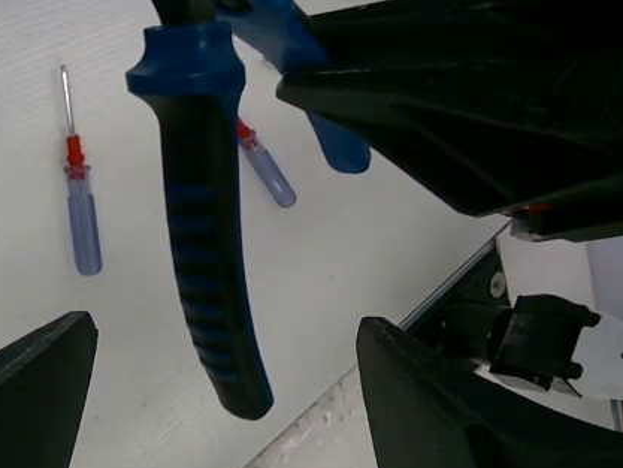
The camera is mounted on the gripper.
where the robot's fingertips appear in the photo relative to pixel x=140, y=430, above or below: above
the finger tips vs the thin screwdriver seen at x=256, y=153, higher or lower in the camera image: lower
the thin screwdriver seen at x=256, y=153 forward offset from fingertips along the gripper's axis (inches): 9.9
